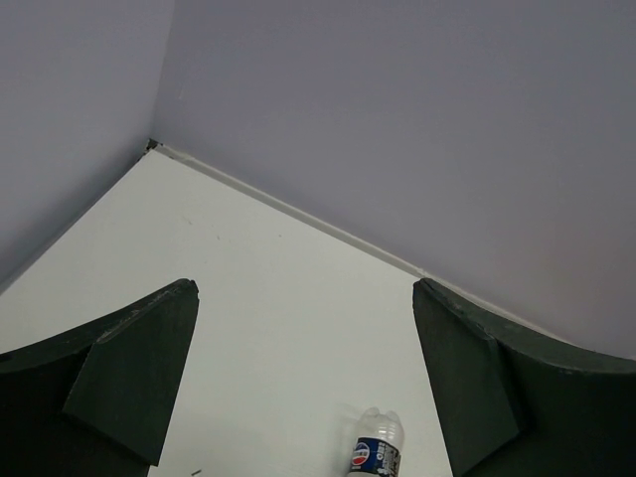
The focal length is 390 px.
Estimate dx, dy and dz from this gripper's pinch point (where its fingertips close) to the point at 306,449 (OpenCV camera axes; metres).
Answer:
(-0.011, 0.232, 0.318)

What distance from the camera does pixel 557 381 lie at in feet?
0.199

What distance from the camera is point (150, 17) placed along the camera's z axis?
52.8cm

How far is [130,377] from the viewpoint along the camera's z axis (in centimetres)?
9.9

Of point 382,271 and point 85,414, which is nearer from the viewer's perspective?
point 85,414

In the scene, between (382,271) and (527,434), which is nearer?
(527,434)

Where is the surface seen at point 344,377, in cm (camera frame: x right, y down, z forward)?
(3.4, 19.2, 56.1)

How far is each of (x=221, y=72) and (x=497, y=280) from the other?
687 mm

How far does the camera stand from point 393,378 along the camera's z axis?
0.600 m

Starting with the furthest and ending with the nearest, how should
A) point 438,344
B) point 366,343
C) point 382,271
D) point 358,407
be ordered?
point 382,271, point 366,343, point 358,407, point 438,344

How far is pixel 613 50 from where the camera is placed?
1.777 feet

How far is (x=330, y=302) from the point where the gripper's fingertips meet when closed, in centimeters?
50.5

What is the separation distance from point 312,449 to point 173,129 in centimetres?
58.7

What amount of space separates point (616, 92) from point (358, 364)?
1.842 feet

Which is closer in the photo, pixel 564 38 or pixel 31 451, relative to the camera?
pixel 31 451

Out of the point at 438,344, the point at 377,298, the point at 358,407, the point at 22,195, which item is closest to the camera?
the point at 438,344

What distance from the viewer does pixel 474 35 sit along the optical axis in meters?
0.554

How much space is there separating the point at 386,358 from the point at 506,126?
0.424m

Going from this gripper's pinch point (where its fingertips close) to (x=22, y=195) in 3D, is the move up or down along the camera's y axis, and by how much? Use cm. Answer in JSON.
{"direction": "up", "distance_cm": 7.1}

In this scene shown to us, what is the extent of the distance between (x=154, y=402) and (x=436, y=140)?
0.642 m

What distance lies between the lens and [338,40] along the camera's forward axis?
1.916 ft

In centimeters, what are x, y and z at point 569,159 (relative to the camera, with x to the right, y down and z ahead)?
(42.1, -14.3, 65.0)

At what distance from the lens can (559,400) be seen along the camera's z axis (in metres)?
0.060

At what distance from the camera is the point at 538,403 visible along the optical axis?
0.218 feet

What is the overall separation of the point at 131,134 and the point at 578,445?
71.9 cm

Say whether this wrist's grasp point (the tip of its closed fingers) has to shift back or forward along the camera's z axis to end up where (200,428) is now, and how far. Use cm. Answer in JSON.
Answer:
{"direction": "forward", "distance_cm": 27.9}

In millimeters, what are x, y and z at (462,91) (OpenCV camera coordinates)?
(222, -239, 606)
